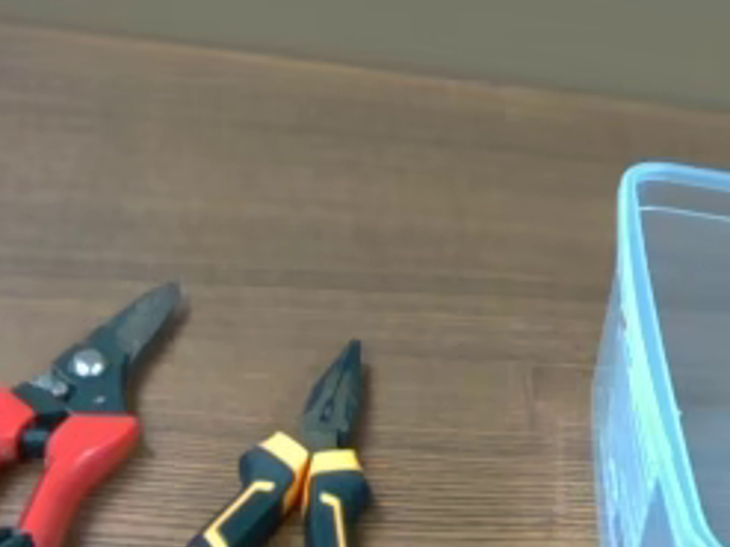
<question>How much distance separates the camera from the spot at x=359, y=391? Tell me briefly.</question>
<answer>353 millimetres.</answer>
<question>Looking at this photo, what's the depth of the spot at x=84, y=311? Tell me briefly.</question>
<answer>Its depth is about 393 millimetres.</answer>
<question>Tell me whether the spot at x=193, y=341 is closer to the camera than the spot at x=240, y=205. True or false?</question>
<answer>True</answer>
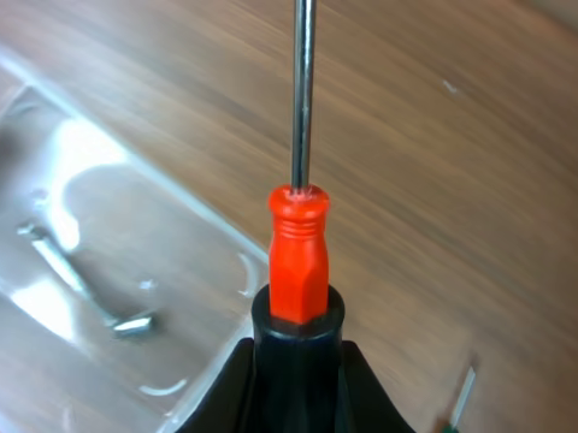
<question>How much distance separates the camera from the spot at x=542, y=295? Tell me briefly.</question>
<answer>342 millimetres.</answer>
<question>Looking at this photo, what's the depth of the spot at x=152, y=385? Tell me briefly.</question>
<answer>Its depth is about 338 millimetres.</answer>
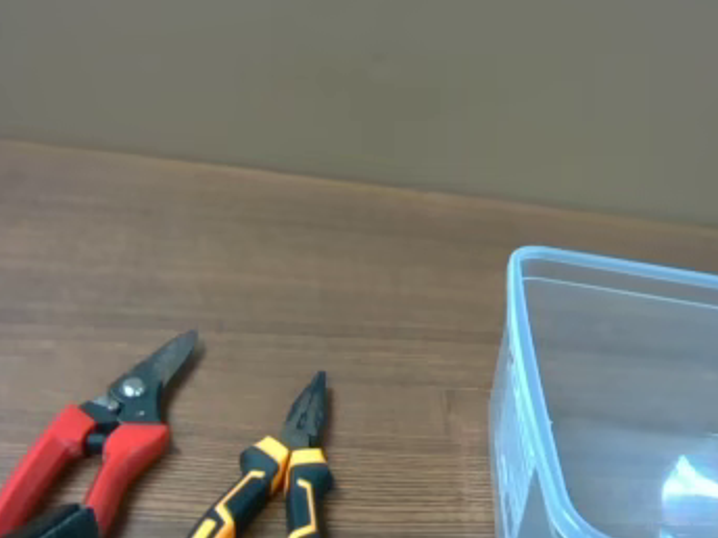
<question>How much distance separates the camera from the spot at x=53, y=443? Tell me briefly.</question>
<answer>307 millimetres.</answer>
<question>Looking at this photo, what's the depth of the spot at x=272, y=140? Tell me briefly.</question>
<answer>Its depth is about 609 millimetres.</answer>
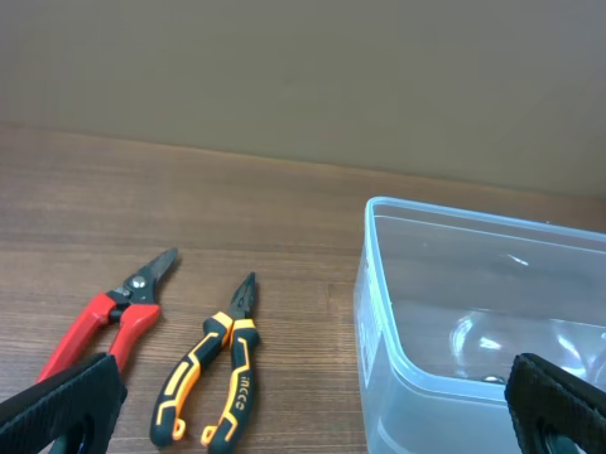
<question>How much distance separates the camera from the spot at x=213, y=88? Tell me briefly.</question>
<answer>561 millimetres.</answer>
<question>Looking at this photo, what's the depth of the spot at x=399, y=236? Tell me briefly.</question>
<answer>Its depth is about 349 millimetres.</answer>
